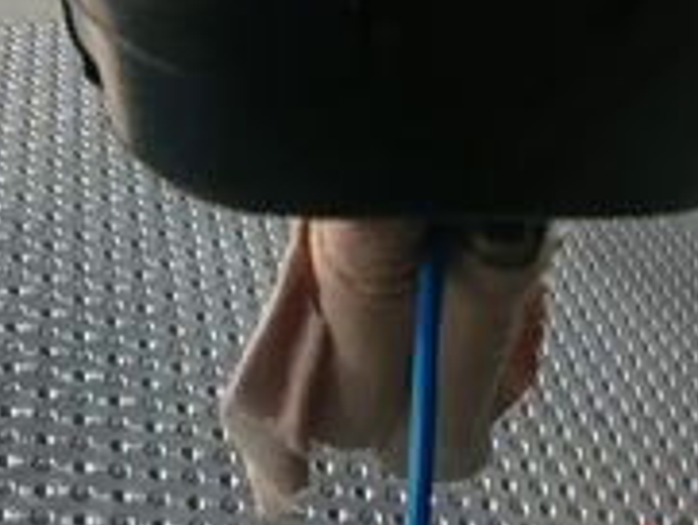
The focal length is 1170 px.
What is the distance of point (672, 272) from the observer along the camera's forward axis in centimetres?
74.9

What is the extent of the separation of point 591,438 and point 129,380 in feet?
0.73

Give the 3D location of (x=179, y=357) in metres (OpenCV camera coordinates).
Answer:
(-0.075, 0.042, 0.514)

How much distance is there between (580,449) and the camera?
54.5 cm

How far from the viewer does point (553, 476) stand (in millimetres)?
520

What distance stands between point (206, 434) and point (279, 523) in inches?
2.13

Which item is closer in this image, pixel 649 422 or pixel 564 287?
pixel 649 422

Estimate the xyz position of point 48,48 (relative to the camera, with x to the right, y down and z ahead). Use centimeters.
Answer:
(-19.3, -13.7, 75.8)

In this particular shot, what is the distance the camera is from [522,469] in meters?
0.52

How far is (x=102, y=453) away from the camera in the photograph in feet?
1.46

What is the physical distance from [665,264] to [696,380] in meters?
0.14

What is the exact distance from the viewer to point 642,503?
52.2 cm

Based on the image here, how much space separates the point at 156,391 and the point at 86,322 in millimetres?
53

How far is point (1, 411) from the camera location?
0.45 meters

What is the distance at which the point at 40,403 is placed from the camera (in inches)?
18.15

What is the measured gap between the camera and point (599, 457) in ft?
1.79

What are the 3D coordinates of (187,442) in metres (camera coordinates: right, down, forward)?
(-0.065, 0.072, 0.467)

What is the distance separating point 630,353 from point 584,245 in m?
0.12

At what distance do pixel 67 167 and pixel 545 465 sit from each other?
0.977ft
